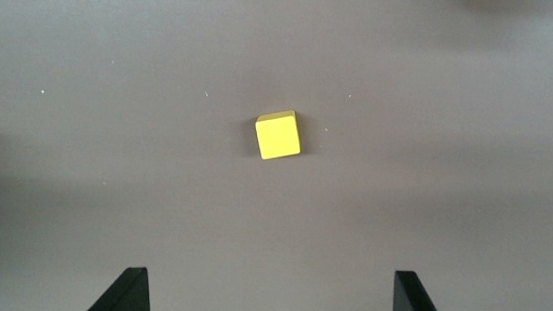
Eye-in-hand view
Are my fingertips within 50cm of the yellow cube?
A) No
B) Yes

B)

